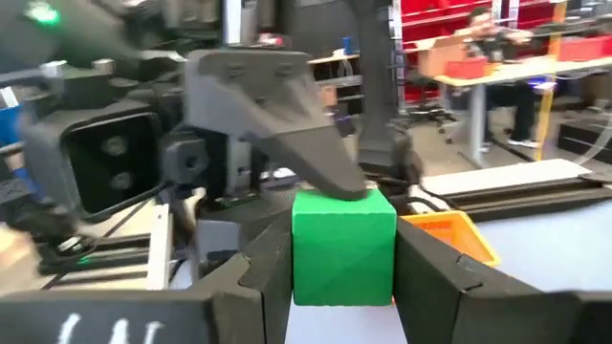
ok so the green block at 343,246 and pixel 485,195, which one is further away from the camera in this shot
Pixel 485,195 is the more distant one.
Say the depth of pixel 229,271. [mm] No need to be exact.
Looks like 64 millimetres.
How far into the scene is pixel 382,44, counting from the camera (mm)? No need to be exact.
About 404 millimetres from the camera.
